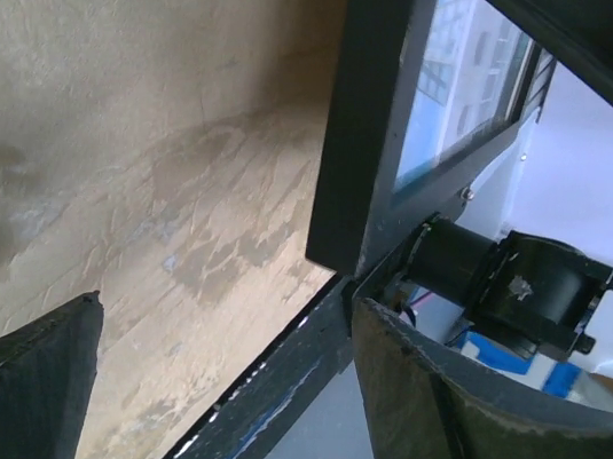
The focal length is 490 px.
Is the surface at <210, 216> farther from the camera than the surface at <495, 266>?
no

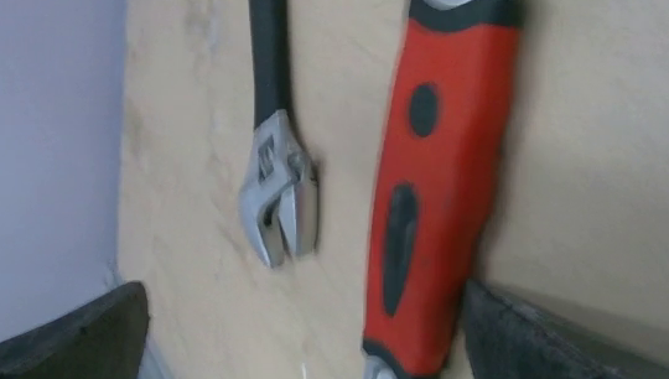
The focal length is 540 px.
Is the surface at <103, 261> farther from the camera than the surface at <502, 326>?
yes

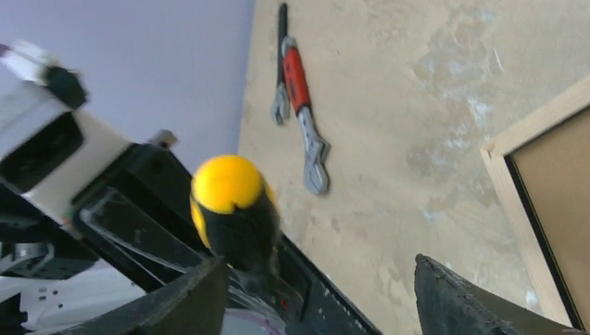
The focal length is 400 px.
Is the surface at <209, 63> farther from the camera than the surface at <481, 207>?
yes

